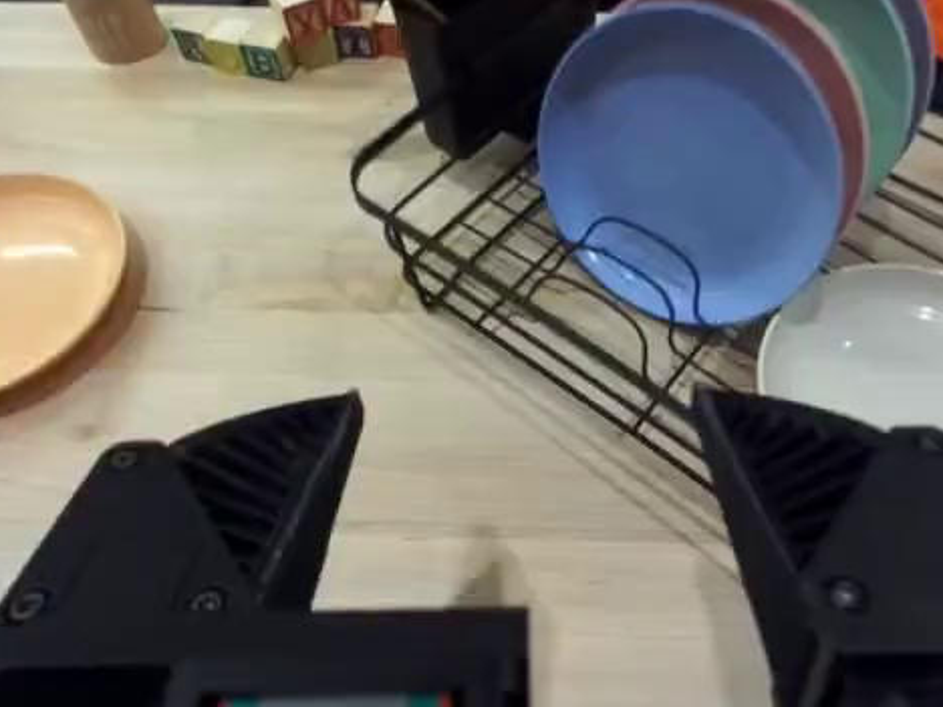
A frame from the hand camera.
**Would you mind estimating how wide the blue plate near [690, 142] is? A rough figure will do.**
about 17 centimeters

